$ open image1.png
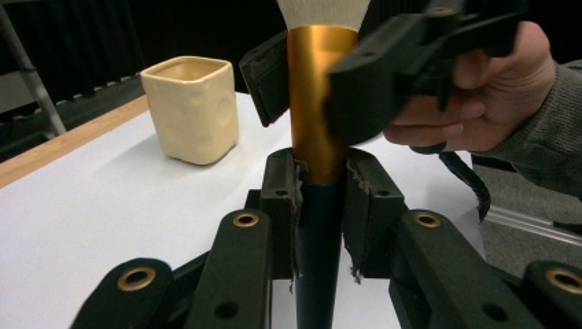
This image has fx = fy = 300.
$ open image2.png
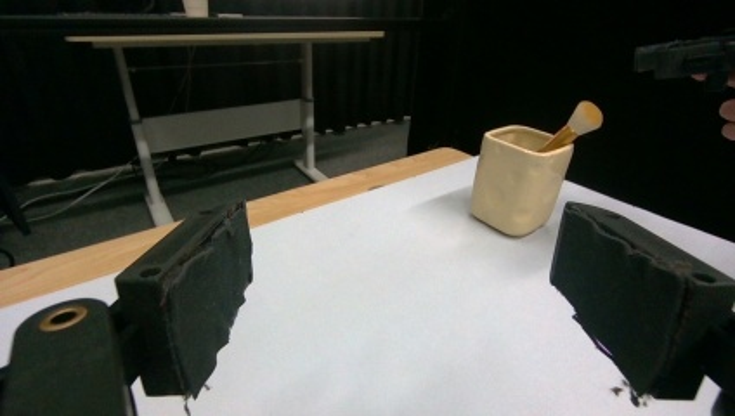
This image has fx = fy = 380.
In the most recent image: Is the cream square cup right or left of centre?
Right
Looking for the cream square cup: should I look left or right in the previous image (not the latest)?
Left
